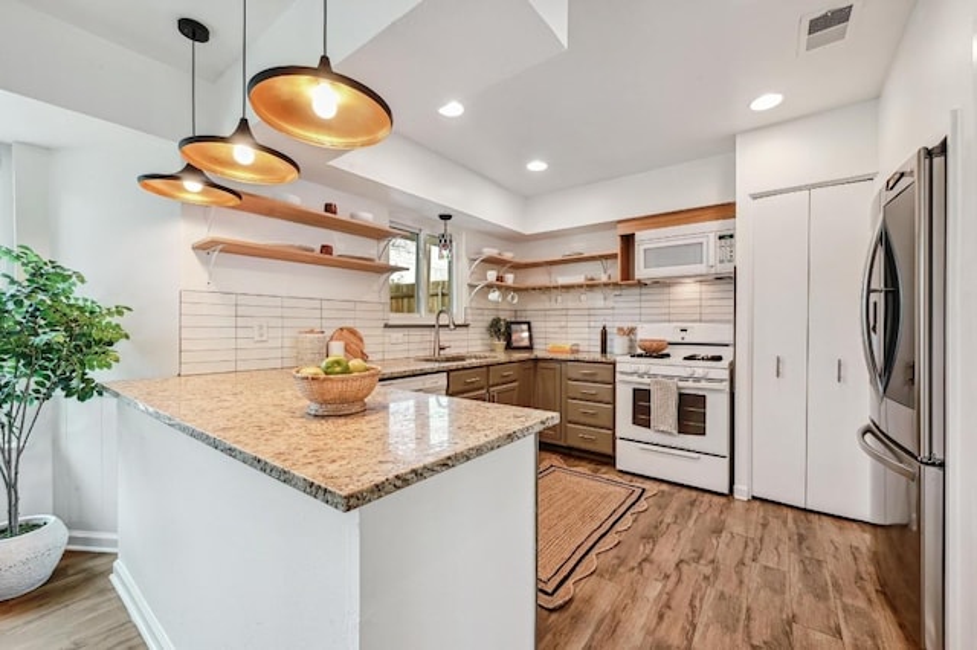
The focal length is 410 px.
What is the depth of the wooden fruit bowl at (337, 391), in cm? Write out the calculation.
Edges: (295, 380), (379, 374)
Physical size ≈ 25.3 cm
Size in pixels = √((379 - 295)² + (380 - 374)²) = 84 px
Depth = focal length × physical size / size in pixels = 410 × 25.3 / 84 = 123.5 cm
